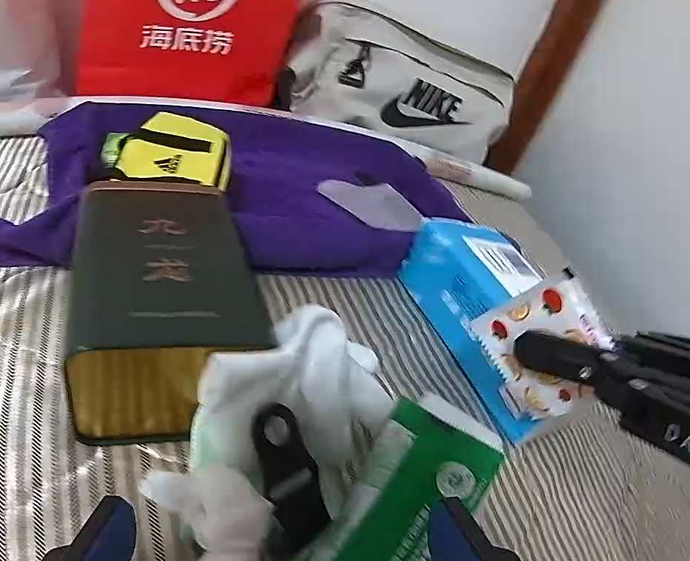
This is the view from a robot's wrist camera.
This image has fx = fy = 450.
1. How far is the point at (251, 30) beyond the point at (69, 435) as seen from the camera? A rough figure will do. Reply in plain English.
Roughly 11 inches.
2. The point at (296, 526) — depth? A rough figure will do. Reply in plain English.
Around 6 inches.
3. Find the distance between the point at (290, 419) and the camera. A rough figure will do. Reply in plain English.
It's 7 inches away.
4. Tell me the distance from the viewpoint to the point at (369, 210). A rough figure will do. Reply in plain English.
That's 16 inches.
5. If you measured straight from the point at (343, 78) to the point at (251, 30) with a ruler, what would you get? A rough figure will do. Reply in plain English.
The distance is about 5 inches.
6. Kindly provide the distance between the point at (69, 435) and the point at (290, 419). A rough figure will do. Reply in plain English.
4 inches or so.
